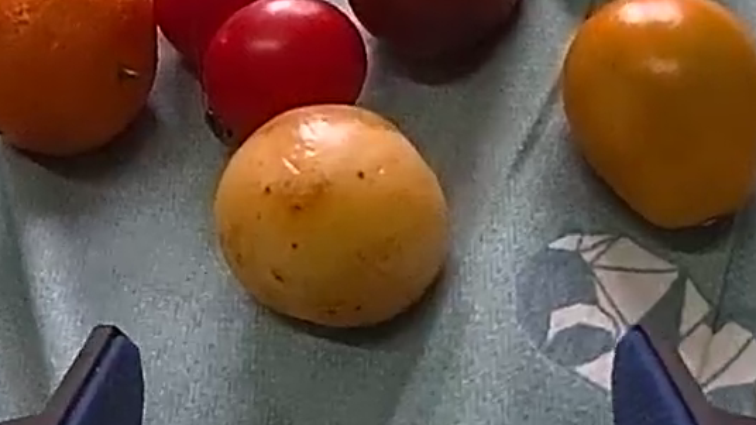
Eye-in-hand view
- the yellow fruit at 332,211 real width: 1.4 in.
